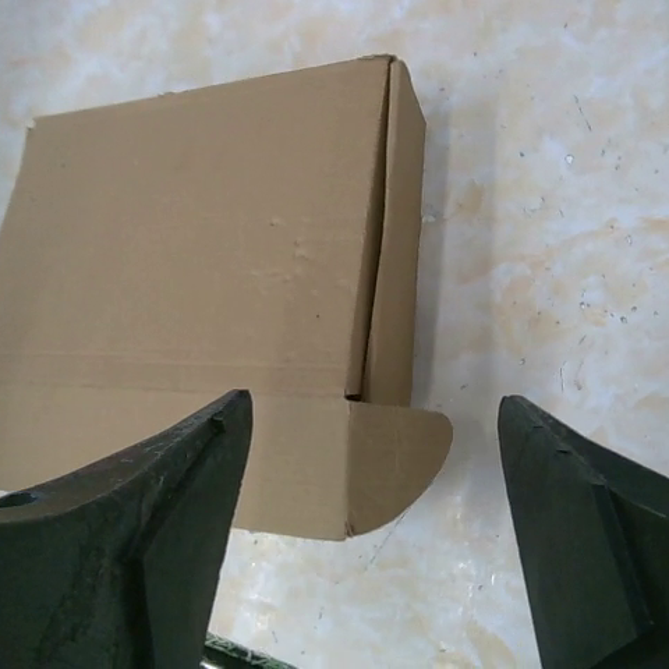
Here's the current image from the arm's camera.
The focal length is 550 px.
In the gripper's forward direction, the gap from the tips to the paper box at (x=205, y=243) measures 13.6 cm.
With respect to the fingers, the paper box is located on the left.
